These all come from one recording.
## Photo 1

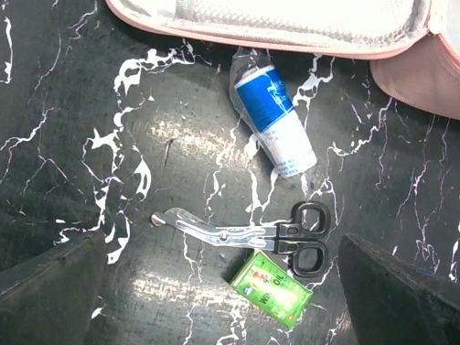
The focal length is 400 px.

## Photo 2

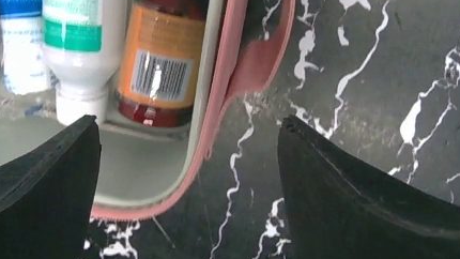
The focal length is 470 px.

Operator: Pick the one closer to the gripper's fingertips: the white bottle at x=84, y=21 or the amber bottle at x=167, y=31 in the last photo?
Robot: the amber bottle
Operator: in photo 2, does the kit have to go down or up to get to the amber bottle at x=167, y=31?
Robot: up
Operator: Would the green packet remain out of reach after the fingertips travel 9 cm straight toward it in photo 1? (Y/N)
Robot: Y
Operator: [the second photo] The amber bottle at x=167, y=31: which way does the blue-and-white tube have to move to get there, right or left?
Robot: right
